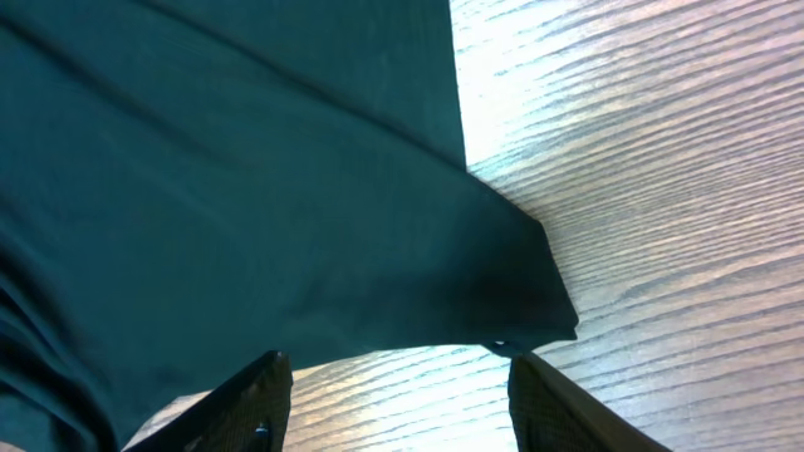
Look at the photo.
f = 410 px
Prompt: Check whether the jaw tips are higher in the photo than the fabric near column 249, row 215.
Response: no

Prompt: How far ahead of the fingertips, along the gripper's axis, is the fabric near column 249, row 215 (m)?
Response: 0.169

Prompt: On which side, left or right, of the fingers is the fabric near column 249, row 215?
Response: left

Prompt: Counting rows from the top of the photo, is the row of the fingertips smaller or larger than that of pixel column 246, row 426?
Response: smaller

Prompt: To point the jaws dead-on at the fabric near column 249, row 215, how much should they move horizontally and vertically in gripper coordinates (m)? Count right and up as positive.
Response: (-0.097, -0.033)

